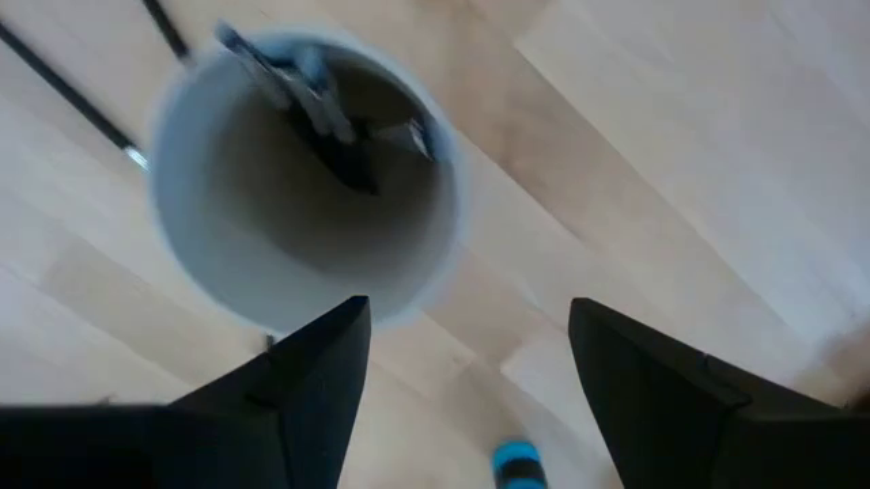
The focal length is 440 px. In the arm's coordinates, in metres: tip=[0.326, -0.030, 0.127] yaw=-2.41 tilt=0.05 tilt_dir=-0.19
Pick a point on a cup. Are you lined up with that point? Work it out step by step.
Cup: at (306, 177)
Going straight down, the gripper lands at: (459, 194)
Error right in the image ≈ -0.072 m
Error up in the image ≈ 0.015 m
Image right, in the arm's axes = (cos(yaw), sin(yaw)) = (cos(-2.41), sin(-2.41)) = (-0.744, -0.668)
Image up, in the arm's axes = (-sin(yaw), cos(yaw)) = (0.668, -0.744)
Move = error right · image right + error up · image up = -0.072 · (-0.744, -0.668) + 0.015 · (0.668, -0.744) = (0.064, 0.037) m
Target = tip + move = (0.326, -0.030) + (0.064, 0.037) = (0.390, 0.007) m
Distance to move = √(0.064² + 0.037²) = 0.074 m
Lined up (within 0.02 m)? 0.074 ≥ 0.02, so no
